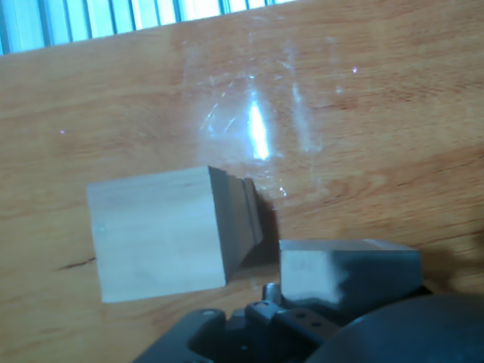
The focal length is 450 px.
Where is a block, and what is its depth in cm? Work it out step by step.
Position in the image: (177, 231)
Opposite edges: (167, 172), (185, 291)
Span in pixels = √((185 - 167)² + (291 - 172)²) = 120 px
True span ≈ 5.7 cm
Distance = focal length · true span / span in pixels = 450 · 5.7 / 120 = 21.4 cm
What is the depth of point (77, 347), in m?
0.462
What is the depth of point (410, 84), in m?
0.442
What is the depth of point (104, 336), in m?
0.460
